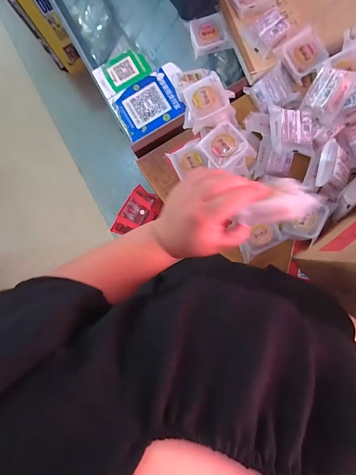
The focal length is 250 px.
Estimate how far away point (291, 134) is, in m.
0.429
